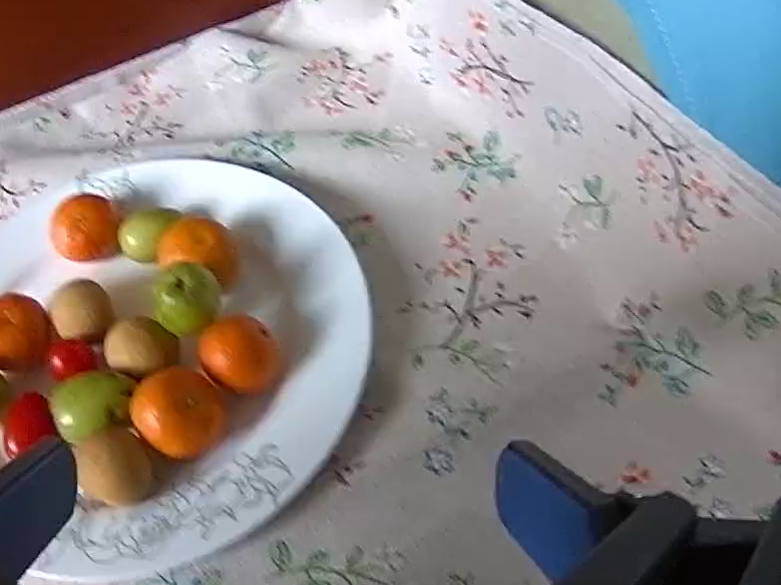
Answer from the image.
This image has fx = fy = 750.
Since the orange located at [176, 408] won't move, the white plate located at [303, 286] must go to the left in the image to meet it.
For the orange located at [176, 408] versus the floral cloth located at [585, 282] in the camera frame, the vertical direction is down.
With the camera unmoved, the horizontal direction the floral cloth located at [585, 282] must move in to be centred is left.
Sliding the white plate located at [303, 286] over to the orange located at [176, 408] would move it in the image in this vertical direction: down.
